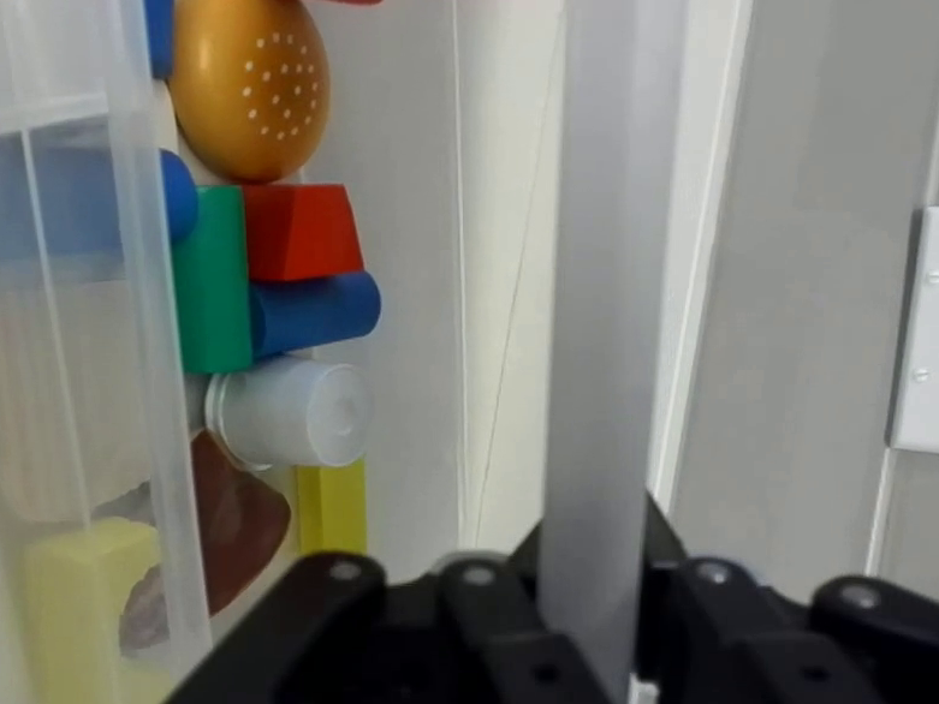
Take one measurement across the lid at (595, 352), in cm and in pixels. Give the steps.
Real size ≈ 1.4 cm
Opposite edges: (552, 350), (657, 355)
Size in pixels = √((657 - 552)² + (355 - 350)²) = 105 px
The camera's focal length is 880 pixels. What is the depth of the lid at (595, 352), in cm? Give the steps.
Depth = focal length × real size / size in pixels = 880 × 1.4 / 105 = 11.7 cm
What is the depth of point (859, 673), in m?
0.097
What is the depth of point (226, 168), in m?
0.308
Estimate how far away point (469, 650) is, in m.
0.111
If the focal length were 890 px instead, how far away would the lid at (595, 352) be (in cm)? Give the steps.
Depth = focal length × real size / size in pixels = 890 × 1.4 / 105 = 11.9 cm
